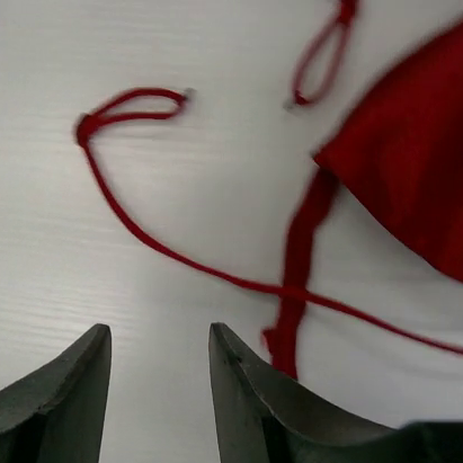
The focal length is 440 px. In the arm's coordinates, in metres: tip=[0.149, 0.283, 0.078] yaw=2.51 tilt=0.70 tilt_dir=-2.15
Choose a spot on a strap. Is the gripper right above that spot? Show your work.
Strap: pixel (341, 21)
Going straight down, the gripper lands at: (167, 290)
Error right in the picture ≈ 0.075 m
Error up in the picture ≈ 0.121 m
Picture right, in the arm's axes = (cos(yaw), sin(yaw)) = (cos(2.51), sin(2.51)) = (-0.807, 0.590)
Picture up, in the arm's axes = (-sin(yaw), cos(yaw)) = (-0.590, -0.807)
Move = error right · picture right + error up · picture up = 0.075 · (-0.807, 0.590) + 0.121 · (-0.590, -0.807) = (-0.132, -0.053) m
Goal = tip + move = (0.149, 0.283) + (-0.132, -0.053) = (0.017, 0.230) m
Length of the move = √((-0.132)² + (-0.053)²) = 0.142 m
Lined up (within 0.02 m)? 0.142 ≥ 0.02, so no
